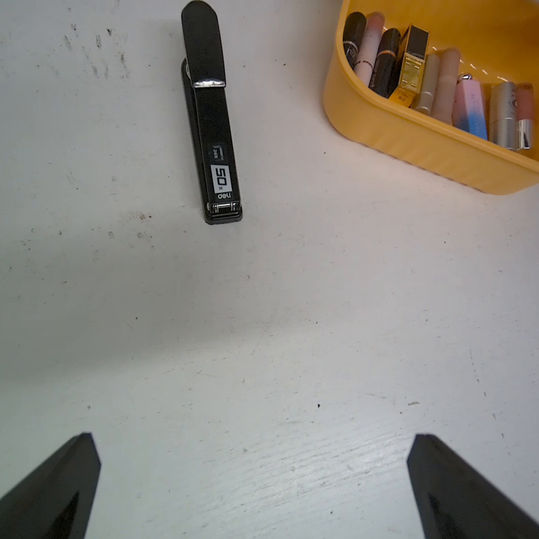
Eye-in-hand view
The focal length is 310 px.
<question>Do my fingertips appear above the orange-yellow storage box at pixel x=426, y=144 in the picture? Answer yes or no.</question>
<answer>no</answer>
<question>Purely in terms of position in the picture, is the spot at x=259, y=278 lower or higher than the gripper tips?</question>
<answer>higher</answer>
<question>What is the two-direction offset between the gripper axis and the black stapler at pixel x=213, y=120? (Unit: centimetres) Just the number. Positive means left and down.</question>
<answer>3.7, -7.9</answer>
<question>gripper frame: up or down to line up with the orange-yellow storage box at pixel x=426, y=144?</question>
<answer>up</answer>
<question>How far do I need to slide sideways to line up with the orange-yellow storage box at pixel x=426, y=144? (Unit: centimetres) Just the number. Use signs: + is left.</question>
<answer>-14.0</answer>
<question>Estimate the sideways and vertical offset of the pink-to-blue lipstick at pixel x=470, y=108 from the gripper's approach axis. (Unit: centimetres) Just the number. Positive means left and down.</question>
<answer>-20.2, -8.6</answer>
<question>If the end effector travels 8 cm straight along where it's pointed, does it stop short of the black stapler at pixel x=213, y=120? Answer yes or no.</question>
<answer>yes</answer>
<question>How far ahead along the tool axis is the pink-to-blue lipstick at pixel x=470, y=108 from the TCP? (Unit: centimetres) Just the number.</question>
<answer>27.8</answer>
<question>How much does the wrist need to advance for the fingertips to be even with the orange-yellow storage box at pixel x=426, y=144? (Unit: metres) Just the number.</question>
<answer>0.224</answer>
